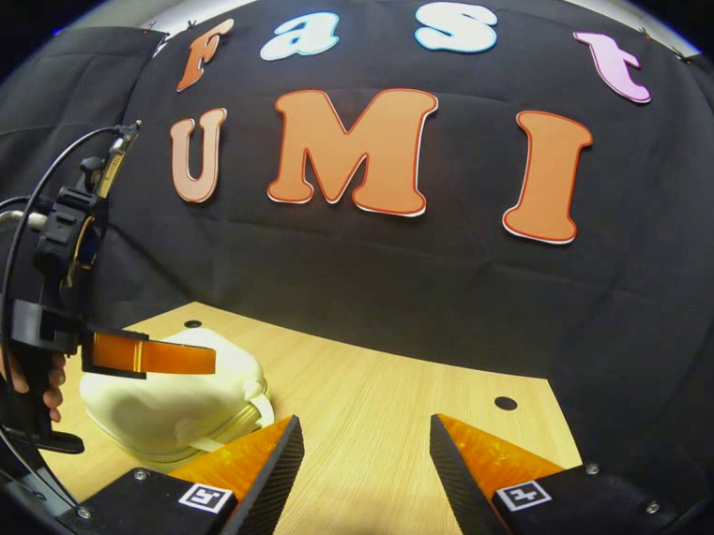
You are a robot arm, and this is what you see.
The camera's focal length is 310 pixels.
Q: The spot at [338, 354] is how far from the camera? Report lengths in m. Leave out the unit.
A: 0.708
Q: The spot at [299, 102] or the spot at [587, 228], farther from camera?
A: spot at [299, 102]
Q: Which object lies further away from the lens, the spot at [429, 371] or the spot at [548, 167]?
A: spot at [429, 371]
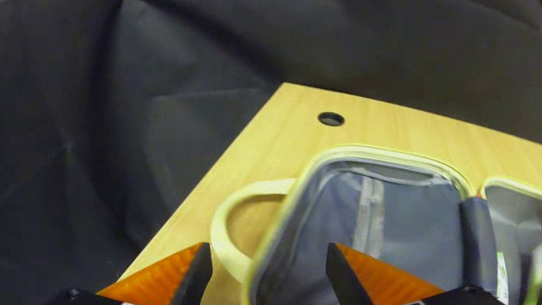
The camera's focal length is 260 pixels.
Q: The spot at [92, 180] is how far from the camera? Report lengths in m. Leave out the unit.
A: 0.562
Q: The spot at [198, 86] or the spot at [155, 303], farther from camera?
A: spot at [198, 86]
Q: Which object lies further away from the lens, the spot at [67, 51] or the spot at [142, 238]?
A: spot at [142, 238]
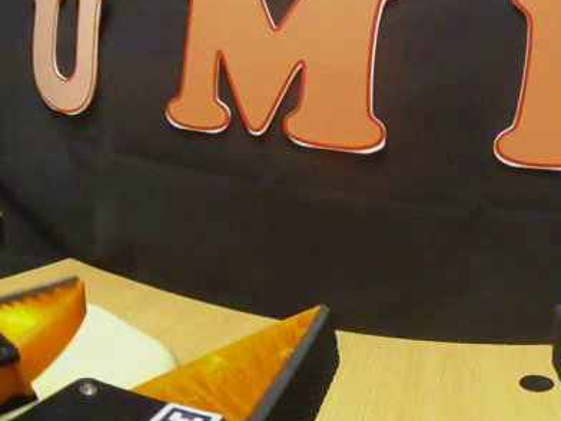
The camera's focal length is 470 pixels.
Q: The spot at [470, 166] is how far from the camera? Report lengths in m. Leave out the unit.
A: 0.586
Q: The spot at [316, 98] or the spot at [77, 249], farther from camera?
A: spot at [77, 249]
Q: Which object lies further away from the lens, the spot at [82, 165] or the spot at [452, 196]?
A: spot at [82, 165]
